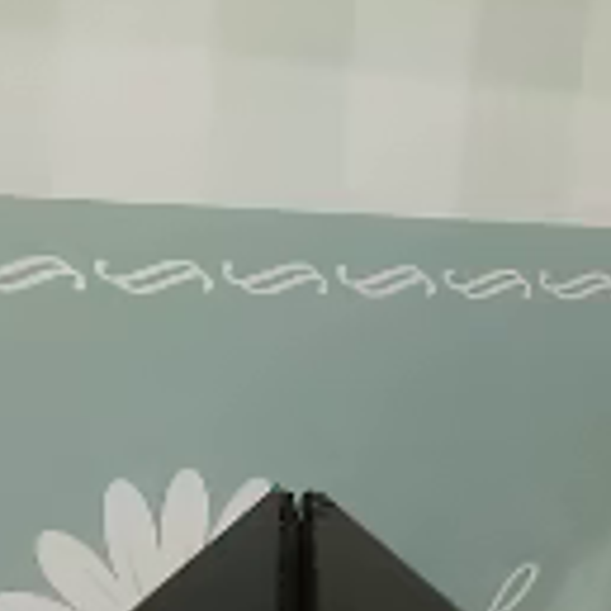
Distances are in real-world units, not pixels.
[INFO] Distance (the spot at (x=381, y=329), the spot at (x=504, y=480)): 7.0 cm
[INFO] depth of the spot at (x=547, y=442): 36.3 cm
[INFO] real distance the spot at (x=447, y=348) to the spot at (x=433, y=333): 0.7 cm
[INFO] est. distance the spot at (x=296, y=63) to the spot at (x=547, y=442): 14.6 cm
[INFO] sensor-to-spot at (x=433, y=333) distance: 33.8 cm
[INFO] the spot at (x=54, y=338) distance from lens: 29.1 cm
[INFO] range to the spot at (x=381, y=329): 33.1 cm
[INFO] depth reading for the spot at (x=296, y=63): 30.5 cm
